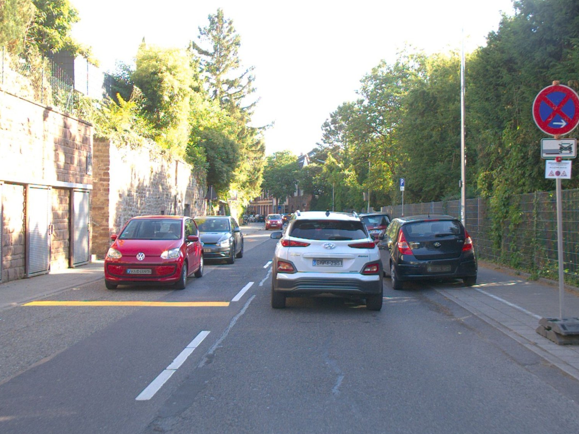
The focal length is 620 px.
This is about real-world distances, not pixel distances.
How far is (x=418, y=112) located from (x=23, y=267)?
2021cm

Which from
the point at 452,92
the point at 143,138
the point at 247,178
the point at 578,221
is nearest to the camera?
the point at 578,221

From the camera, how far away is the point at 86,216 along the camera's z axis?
17.6m

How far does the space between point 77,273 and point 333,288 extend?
8.33 meters

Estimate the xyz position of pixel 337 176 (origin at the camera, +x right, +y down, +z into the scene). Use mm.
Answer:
(6035, -4823, 77938)

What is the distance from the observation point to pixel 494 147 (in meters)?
16.0

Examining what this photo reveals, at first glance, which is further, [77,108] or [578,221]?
[77,108]

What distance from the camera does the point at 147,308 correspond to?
991 centimetres

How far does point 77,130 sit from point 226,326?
35.1 ft

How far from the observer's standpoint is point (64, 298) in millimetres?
11217

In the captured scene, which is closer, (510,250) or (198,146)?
(510,250)

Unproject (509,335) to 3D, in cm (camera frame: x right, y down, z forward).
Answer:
(276, 142, 777)

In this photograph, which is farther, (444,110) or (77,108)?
(444,110)

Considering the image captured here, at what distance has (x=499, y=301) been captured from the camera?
412 inches

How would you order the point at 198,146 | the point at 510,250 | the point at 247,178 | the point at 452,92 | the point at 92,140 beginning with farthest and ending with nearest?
the point at 247,178
the point at 198,146
the point at 452,92
the point at 92,140
the point at 510,250

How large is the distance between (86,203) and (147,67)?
8.39 metres

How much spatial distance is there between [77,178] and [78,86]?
474 centimetres

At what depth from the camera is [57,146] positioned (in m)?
15.8

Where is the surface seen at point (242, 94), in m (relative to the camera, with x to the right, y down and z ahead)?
(-5.00, -12.43, 66.08)

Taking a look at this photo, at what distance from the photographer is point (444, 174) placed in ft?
87.7

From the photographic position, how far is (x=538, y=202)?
14.3m

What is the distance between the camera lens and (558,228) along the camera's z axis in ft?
50.6

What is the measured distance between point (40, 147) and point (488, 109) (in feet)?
37.2
